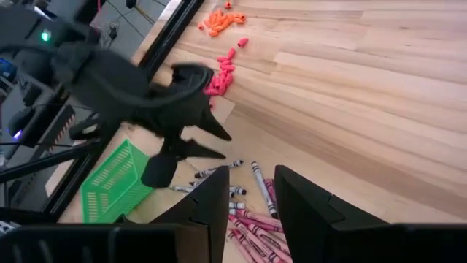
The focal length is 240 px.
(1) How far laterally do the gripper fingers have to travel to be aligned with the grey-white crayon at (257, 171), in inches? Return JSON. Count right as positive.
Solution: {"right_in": 1.0}
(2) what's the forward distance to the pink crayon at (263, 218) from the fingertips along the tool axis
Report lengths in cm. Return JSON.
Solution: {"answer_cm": 15.0}
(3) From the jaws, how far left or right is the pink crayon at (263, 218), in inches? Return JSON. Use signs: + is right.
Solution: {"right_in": 1.2}
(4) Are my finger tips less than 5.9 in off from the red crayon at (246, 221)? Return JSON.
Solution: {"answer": false}
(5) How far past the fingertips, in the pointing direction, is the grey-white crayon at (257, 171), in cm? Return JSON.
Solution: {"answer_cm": 20.8}
